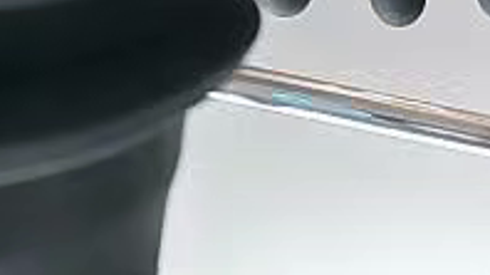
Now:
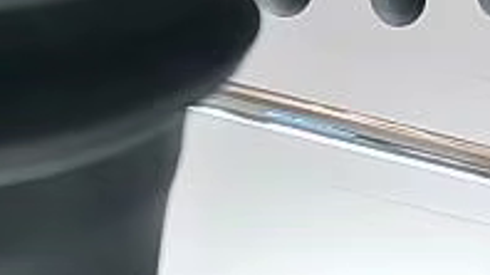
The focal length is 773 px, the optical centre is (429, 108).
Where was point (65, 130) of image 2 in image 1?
on the gripper
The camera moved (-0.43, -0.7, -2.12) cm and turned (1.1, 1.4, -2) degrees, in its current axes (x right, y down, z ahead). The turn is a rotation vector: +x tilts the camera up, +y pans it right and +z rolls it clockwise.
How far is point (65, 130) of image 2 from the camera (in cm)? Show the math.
Match in image 1: it moves with the camera, so can't triangulate
Estimated depth ≈ 5.3 cm
